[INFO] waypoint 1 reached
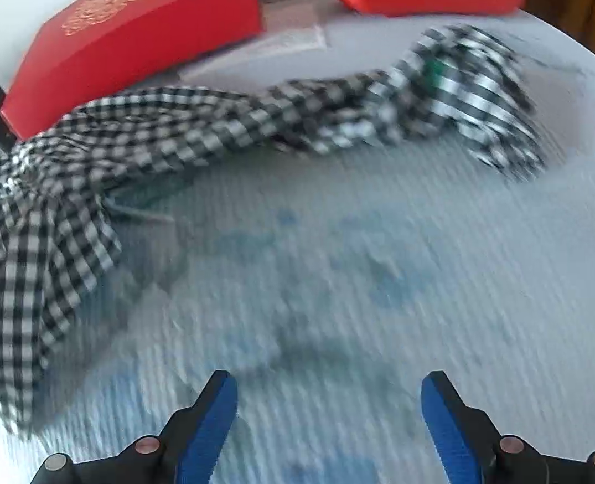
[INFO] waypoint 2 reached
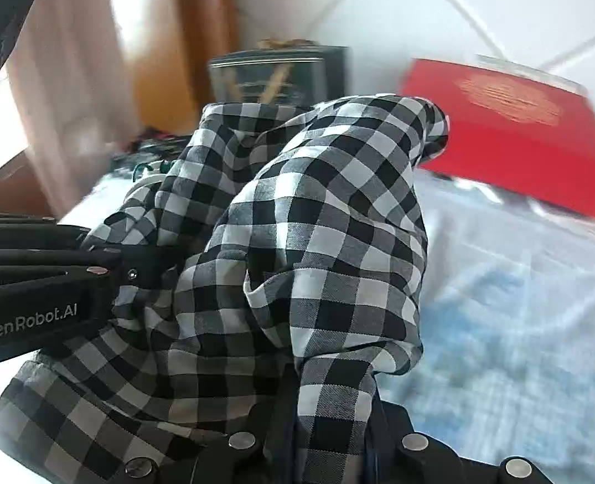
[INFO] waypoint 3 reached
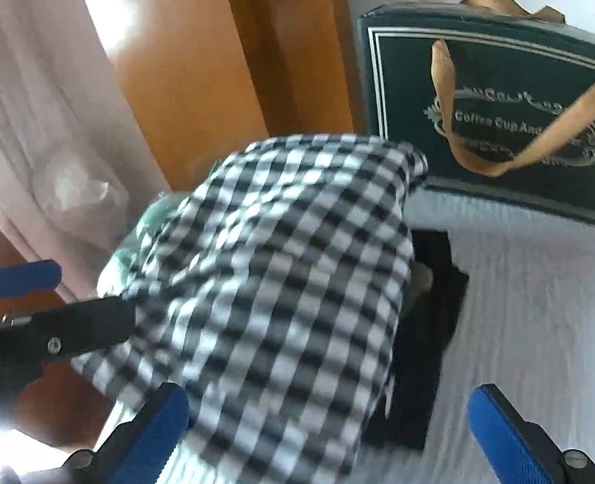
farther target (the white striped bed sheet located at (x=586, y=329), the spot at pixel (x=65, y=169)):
spot at pixel (x=65, y=169)
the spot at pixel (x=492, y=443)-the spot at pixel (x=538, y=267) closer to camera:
spot at pixel (x=492, y=443)
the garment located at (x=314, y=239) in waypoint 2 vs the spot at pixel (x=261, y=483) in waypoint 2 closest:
spot at pixel (x=261, y=483) in waypoint 2
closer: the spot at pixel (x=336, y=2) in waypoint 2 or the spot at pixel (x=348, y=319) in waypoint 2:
spot at pixel (x=348, y=319) in waypoint 2
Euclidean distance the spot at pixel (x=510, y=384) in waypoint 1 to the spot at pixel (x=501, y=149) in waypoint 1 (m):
0.167
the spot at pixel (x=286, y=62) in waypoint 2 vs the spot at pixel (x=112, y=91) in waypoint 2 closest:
spot at pixel (x=286, y=62) in waypoint 2
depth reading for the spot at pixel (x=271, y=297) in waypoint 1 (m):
0.202
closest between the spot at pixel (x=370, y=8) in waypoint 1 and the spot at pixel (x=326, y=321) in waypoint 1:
spot at pixel (x=326, y=321) in waypoint 1
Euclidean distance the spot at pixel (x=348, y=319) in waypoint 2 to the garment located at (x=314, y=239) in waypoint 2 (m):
0.027
